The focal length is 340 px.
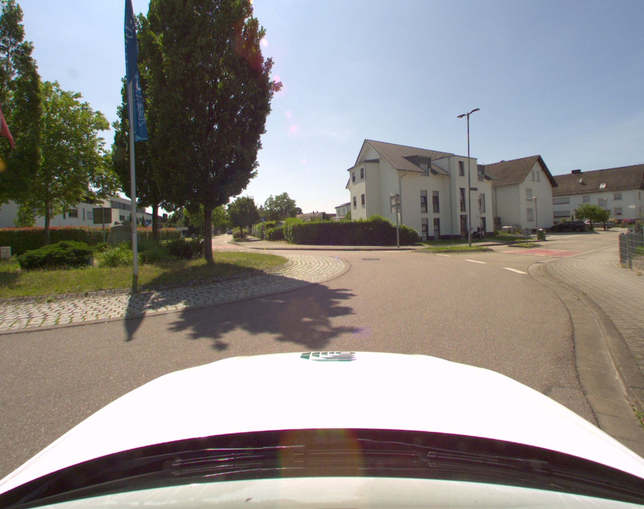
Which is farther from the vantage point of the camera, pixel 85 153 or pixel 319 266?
pixel 85 153

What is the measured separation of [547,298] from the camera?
6619 mm

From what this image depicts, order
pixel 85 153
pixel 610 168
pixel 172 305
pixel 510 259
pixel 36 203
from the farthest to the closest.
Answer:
1. pixel 610 168
2. pixel 36 203
3. pixel 85 153
4. pixel 510 259
5. pixel 172 305

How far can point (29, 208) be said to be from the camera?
86.5 feet

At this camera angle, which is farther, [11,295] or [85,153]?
[85,153]

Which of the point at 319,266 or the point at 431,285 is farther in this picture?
the point at 319,266

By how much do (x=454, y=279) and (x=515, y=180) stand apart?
43.7 m

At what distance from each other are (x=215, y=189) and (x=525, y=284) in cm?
868

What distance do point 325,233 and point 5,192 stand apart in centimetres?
2122

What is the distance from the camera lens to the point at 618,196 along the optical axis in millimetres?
62036

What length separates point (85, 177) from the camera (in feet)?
84.4

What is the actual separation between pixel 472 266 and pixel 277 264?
6.87 meters

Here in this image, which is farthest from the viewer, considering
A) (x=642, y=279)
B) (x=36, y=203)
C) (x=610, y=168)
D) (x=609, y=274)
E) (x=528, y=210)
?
(x=610, y=168)

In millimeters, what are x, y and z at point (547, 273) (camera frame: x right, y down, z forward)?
(6668, 521, 9987)

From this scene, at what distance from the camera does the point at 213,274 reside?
29.9ft

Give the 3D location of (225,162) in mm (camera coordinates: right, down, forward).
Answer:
(-2859, -2717, 9888)

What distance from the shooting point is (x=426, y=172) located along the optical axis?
33731mm

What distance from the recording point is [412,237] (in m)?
27.7

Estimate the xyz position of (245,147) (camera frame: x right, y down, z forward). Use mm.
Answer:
(-2449, -3384, 10535)

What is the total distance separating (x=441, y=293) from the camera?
7.19 m

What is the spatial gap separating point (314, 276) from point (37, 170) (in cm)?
969

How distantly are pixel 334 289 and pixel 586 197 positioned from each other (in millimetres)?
79337

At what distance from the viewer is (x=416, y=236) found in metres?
27.7
